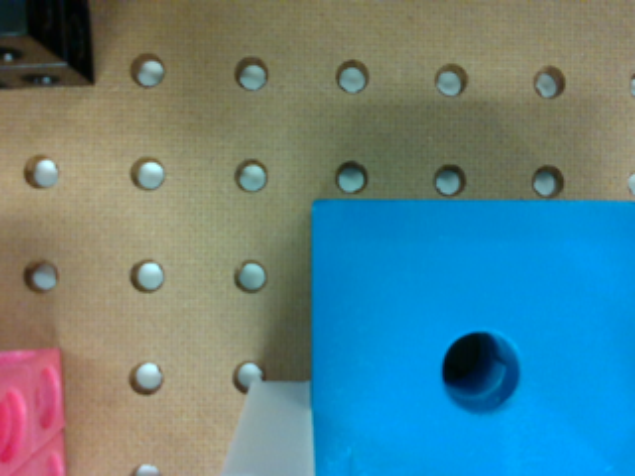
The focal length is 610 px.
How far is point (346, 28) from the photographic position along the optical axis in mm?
149

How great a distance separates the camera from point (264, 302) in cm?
14.8

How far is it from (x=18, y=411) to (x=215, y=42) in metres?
0.09

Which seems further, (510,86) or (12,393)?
(510,86)

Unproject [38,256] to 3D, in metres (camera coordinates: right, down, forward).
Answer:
(-0.066, 0.005, 0.145)

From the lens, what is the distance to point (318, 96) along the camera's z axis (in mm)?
148

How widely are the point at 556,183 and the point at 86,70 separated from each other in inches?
4.57

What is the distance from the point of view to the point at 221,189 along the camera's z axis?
0.483 ft

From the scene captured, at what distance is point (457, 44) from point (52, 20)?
9.1cm

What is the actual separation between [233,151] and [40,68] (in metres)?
0.04

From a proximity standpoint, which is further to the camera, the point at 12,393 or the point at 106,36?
the point at 106,36

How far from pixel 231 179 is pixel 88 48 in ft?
0.14

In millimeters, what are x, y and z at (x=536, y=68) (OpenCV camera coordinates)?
(54, -42, 152)

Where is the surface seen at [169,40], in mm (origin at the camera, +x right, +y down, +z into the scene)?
(-36, -47, 146)

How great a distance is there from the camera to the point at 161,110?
146 mm

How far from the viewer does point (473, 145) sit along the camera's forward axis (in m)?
0.15

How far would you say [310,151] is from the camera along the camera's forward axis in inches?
5.84

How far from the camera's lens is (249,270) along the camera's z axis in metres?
0.15

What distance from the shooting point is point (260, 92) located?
0.484 feet
